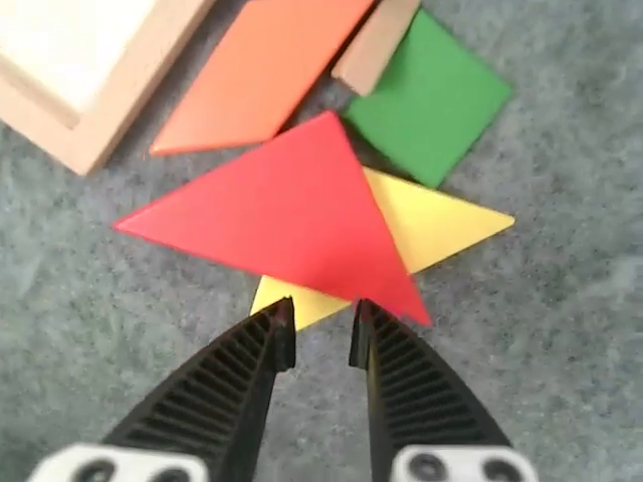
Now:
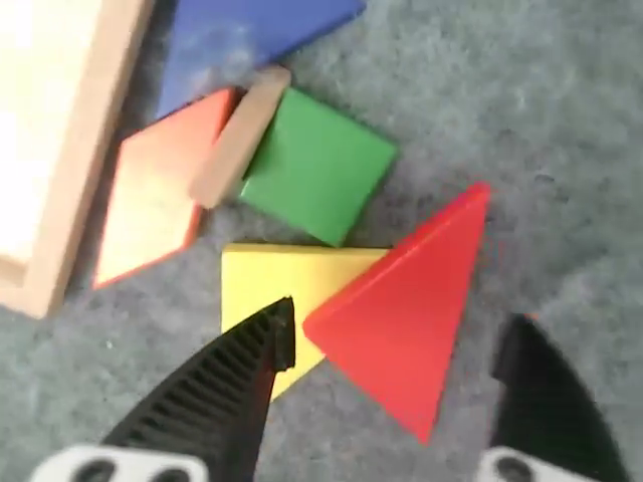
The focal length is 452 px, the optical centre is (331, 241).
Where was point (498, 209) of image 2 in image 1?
[569, 181]
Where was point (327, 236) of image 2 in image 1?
[409, 162]
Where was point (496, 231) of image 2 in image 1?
[563, 203]
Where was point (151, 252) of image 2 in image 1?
[226, 131]
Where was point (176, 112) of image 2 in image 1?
out of view
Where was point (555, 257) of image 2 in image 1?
[608, 243]
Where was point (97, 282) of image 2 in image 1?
[153, 151]
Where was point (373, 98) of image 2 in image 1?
[486, 36]
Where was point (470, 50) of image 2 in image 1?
[587, 17]
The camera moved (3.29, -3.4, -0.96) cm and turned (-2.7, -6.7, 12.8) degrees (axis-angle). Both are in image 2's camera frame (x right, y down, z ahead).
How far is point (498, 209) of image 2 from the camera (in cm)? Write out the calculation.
Match in image 1: (569, 181)
Lens distortion: small
With the camera's turn undone = (569, 181) rotated by (2.7, 6.7, -12.8) degrees = (620, 92)
Shift in x = 620 - 498 = 122 px
Pixels from centre = 620 - 331 = 289 px
Depth = (focal length * move right - pixels from centre * move ahead) / shift = (452 * 3.29 - 289 * (-0.96)) / 122 = (1487.08 - (-277.44)) / 122 = 1764.52 / 122 = 14.5 cm
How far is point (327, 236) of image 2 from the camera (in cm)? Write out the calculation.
Match in image 1: (409, 162)
Lens distortion: small
With the camera's turn undone = (409, 162) rotated by (2.7, 6.7, -12.8) degrees = (443, 116)
Shift in y = 116 - 236 = -120 px
Pixels from centre = 116 - 241 = -125 px
Depth = (focal length * move down - pixels from centre * move ahead) / shift = (452 * (-3.4) - (-125) * (-0.96)) / (-120) = (-1536.8 - 120) / (-120) = -1656.8 / (-120) = 13.8 cm
